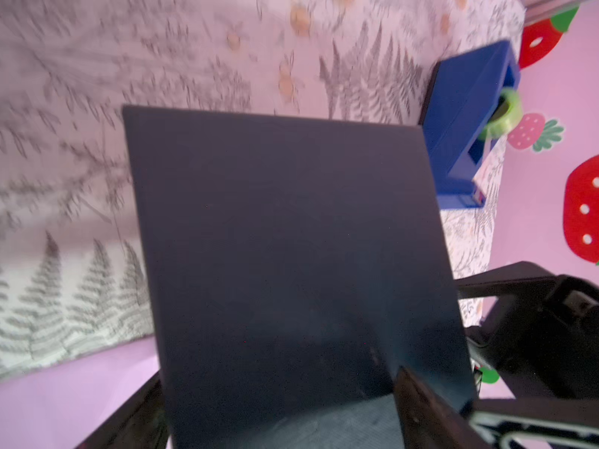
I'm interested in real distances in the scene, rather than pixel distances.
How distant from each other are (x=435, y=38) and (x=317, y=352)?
352mm

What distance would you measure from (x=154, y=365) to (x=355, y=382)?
126mm

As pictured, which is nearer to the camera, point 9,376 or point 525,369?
point 9,376

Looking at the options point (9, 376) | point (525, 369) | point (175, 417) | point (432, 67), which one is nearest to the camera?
point (175, 417)

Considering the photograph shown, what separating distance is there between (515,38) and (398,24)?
0.36m

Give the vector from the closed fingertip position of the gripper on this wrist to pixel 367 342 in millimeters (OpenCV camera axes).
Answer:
(31, -13, 2)

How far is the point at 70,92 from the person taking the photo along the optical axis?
111 millimetres

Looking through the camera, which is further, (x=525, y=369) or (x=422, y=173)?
(x=525, y=369)

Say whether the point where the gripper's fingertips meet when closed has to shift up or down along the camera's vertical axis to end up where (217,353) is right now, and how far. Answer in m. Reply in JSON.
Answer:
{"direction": "up", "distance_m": 0.021}

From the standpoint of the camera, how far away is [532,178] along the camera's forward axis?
53.4 centimetres

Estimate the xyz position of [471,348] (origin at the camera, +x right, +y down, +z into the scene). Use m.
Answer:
(0.111, 0.075, 0.165)

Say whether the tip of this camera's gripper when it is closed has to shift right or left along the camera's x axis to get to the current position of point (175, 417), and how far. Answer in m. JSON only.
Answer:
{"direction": "left", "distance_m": 0.027}

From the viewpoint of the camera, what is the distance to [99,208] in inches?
4.80

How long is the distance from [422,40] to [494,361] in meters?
0.29

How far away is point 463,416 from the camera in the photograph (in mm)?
91

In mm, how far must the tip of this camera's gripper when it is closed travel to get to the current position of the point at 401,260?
66

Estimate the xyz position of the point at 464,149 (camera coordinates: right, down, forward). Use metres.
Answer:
(0.160, -0.067, 0.258)

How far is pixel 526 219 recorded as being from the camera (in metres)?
0.55

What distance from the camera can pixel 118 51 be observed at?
0.12 m

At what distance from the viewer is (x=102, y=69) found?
0.12m

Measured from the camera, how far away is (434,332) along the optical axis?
11.2cm

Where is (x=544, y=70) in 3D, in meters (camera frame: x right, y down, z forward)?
(0.460, -0.271, 0.515)

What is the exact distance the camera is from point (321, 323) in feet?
0.28

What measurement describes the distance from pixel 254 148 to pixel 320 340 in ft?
0.21

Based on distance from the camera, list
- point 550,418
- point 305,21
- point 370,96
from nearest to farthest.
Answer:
point 550,418 < point 305,21 < point 370,96

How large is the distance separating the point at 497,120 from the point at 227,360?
31.7 centimetres

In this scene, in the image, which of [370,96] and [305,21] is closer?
[305,21]
